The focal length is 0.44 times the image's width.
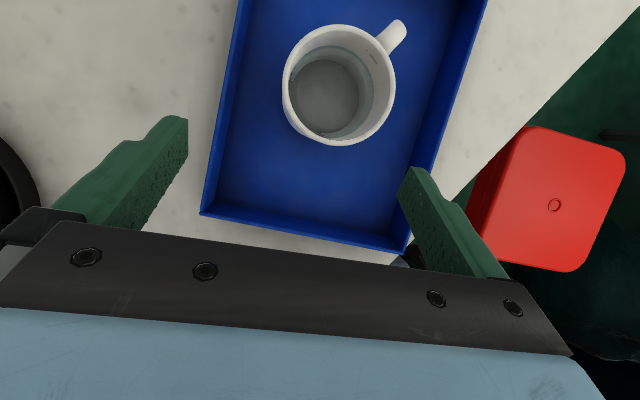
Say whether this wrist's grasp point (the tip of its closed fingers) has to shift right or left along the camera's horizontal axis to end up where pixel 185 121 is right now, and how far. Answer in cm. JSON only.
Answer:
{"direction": "left", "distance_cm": 5.1}

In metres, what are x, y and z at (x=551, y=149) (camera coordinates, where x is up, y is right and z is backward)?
(0.103, 0.470, -0.599)

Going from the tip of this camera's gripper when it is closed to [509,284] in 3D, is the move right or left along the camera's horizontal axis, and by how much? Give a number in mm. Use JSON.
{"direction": "right", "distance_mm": 59}

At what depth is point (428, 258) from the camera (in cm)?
12.4

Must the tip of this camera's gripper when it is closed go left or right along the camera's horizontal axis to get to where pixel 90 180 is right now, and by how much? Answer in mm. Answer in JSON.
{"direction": "left", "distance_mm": 59}

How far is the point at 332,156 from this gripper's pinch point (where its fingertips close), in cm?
16.3

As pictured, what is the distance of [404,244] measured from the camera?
295 mm

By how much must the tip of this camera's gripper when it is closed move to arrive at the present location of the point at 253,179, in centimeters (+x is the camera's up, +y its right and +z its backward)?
(0.1, -6.0, -15.3)

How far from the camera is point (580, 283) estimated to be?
1.030 m

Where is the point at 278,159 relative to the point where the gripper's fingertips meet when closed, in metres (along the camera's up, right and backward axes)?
(0.021, -0.034, -0.152)

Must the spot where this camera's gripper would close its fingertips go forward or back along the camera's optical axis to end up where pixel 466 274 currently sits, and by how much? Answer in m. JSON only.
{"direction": "back", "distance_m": 0.049}

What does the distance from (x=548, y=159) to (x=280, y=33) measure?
60.5 cm

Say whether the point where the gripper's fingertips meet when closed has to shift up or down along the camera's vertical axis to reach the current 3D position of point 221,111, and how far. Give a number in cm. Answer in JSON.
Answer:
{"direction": "up", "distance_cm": 5.2}

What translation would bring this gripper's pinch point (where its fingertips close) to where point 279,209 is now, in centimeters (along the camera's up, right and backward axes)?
(-3.0, -3.5, -16.4)

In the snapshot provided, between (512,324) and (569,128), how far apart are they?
1524 mm

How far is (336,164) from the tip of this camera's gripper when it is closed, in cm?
16.5

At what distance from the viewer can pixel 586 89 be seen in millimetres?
1171

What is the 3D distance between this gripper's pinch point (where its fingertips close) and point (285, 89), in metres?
0.073

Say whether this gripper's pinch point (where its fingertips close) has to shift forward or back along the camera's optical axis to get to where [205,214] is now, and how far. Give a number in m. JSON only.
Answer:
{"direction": "forward", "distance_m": 0.108}

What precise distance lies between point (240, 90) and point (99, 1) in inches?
5.29
